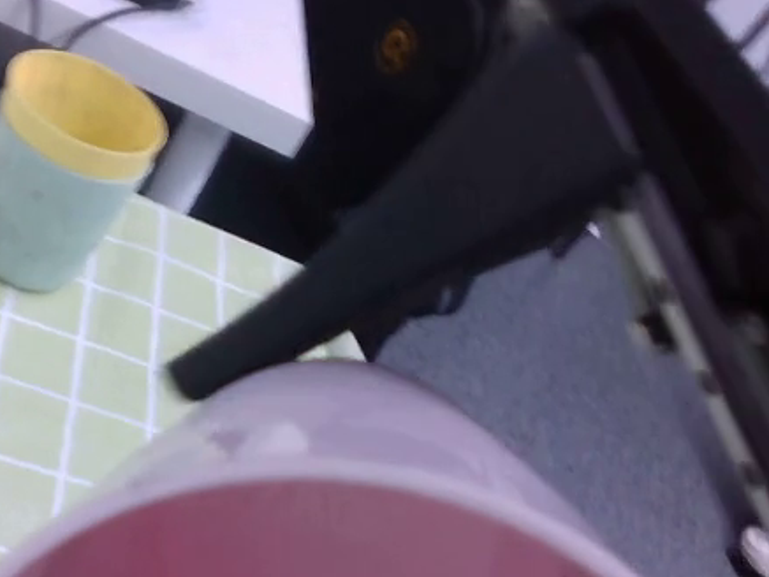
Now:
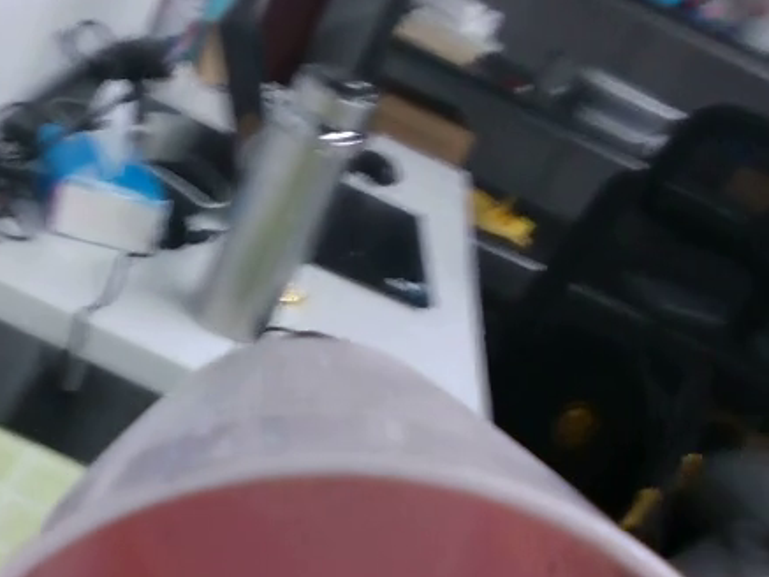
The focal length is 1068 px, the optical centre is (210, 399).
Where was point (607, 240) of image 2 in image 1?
out of view
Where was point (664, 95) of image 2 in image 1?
out of view
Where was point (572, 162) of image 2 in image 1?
out of view
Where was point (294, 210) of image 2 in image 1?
out of view
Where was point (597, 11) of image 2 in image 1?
out of view
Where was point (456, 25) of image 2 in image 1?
out of view
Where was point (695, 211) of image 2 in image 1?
out of view
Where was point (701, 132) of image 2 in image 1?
out of view
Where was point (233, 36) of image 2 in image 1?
out of view
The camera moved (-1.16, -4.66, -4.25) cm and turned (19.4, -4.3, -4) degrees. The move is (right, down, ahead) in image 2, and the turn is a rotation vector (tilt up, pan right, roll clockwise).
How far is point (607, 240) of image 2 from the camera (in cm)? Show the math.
Match in image 1: out of view, so can't triangulate
Depth by eye: about 177.2 cm
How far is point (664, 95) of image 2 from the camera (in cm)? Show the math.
Match in image 1: out of view, so can't triangulate
Depth by eye: about 241.3 cm
